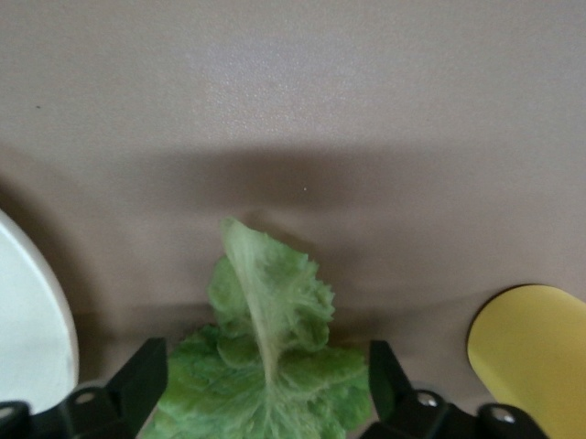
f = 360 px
the leaf at column 259, row 375 depth:
18 centimeters
gripper-frame vertical shift to the leaf at column 259, row 375:
2 centimeters down
